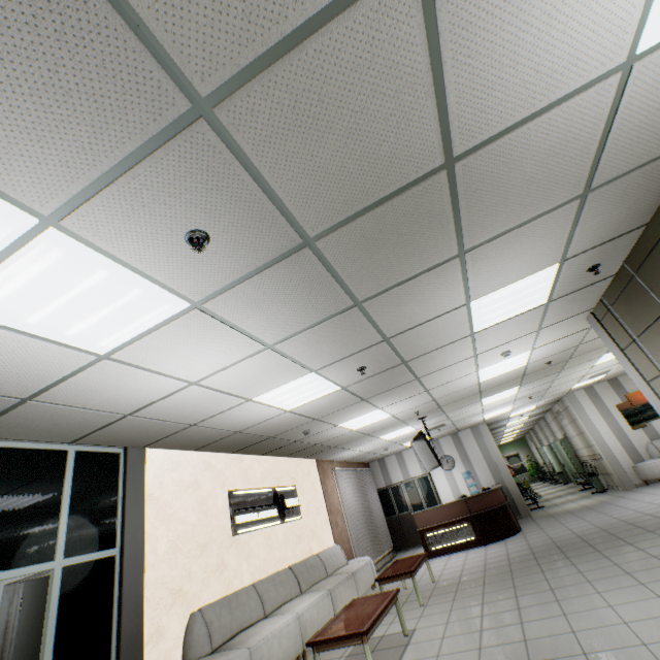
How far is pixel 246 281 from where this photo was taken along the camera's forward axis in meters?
2.44

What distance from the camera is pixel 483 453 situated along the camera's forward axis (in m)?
12.6

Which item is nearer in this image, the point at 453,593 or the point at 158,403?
the point at 158,403

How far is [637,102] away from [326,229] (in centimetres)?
203

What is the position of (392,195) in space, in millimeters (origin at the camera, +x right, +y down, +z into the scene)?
(403, -869, 2131)

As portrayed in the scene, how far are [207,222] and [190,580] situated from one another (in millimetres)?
5264

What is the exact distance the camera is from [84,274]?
2008 mm

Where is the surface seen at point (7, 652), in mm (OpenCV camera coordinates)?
(-4406, 4406, 4512)

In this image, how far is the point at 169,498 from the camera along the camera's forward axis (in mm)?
5016

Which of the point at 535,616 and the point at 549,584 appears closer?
the point at 535,616

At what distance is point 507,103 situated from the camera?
179 cm

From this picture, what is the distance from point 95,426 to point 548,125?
5.07 metres

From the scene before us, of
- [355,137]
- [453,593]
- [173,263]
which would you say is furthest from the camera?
[453,593]

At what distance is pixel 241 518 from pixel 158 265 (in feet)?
18.1

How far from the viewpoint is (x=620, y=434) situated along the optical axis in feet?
36.6

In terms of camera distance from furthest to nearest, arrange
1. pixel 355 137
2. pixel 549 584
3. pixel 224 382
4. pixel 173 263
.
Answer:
pixel 549 584
pixel 224 382
pixel 173 263
pixel 355 137

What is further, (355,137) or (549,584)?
(549,584)

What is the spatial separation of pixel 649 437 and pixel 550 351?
8256mm

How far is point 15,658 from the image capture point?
458cm

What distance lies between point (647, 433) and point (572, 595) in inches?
385

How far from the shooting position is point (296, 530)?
7539mm

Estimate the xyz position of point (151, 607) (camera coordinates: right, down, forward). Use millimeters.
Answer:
(-2247, 3490, 4145)

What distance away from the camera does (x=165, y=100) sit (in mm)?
1373
